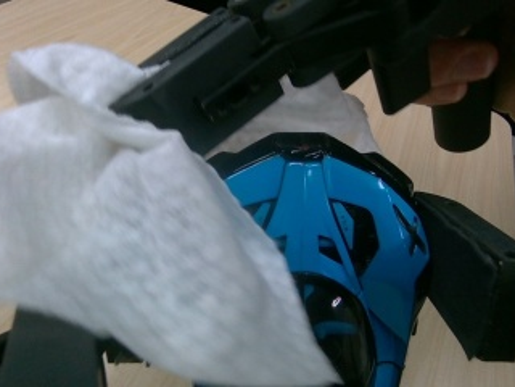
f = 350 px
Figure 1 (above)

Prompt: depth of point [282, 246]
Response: 8.7 centimeters

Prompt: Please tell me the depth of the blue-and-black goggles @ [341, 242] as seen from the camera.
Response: 8.8 centimeters

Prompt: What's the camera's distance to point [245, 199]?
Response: 9.1 centimeters

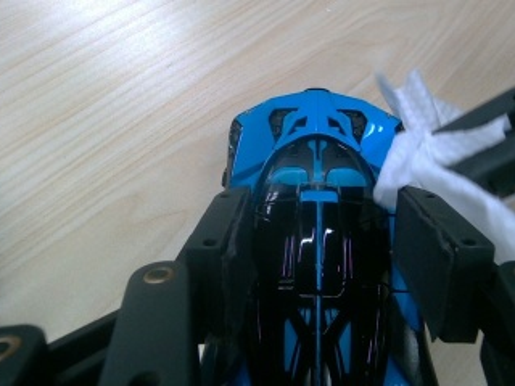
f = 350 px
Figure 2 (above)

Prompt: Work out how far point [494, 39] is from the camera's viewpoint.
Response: 17.6 centimeters

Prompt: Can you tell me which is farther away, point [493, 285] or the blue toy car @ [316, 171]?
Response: The blue toy car @ [316, 171]

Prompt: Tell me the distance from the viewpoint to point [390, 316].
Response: 8.9 centimeters

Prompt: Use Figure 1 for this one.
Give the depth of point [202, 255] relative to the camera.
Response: 6.4 centimeters

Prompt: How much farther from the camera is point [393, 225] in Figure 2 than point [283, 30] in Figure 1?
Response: 2.9 centimeters

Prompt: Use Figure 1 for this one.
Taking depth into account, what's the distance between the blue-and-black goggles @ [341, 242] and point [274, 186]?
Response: 2.2 centimeters

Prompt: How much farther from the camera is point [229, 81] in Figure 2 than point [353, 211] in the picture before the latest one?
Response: 8.8 centimeters

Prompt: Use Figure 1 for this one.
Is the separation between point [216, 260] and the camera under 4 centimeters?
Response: No

